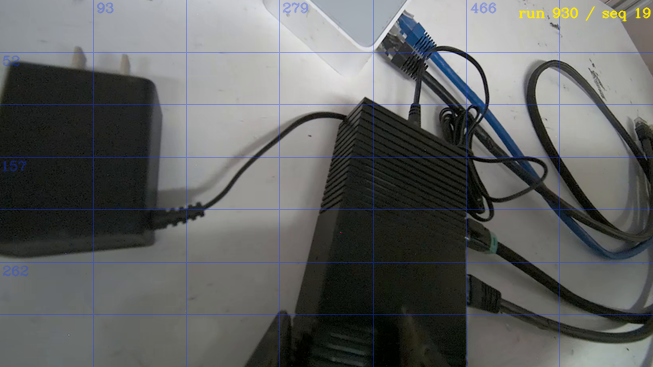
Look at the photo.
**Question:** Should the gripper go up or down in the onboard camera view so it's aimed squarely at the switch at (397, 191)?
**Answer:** up

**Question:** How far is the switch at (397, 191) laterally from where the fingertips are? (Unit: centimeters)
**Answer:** right by 2.5

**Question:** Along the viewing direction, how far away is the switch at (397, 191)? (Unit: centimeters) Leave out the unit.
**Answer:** 11.6

